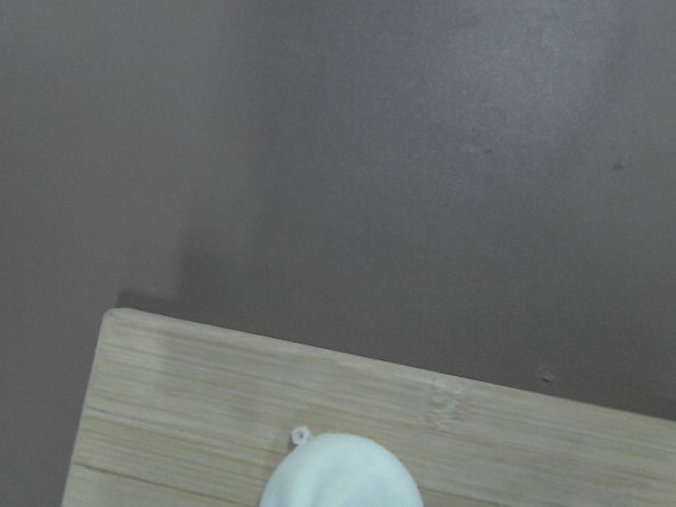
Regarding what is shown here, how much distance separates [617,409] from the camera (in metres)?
0.202

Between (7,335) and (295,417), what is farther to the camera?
(7,335)

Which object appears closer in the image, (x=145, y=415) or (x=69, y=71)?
(x=145, y=415)

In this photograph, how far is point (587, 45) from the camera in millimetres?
217

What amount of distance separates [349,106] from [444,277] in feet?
0.291

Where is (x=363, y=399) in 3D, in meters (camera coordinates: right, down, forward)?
(0.010, 0.059, 0.195)

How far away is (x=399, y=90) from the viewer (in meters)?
0.222

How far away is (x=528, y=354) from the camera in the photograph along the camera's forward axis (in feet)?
0.683

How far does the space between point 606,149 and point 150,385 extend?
0.219m

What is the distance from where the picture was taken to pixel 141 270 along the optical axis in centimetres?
22.5

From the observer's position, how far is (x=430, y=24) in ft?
0.732

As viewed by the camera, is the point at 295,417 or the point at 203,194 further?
the point at 203,194

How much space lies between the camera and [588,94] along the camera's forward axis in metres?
0.215

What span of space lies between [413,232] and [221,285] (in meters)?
0.090

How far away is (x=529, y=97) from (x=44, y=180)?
0.747ft

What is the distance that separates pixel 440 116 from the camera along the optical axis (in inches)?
8.64

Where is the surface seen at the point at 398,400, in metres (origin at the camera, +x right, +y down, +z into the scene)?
(0.024, 0.059, 0.194)

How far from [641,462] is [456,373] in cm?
7.5

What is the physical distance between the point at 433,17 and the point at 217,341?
0.569 ft

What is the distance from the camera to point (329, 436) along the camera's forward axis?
182 millimetres

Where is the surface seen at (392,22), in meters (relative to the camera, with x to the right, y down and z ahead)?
(0.024, -0.105, 0.224)
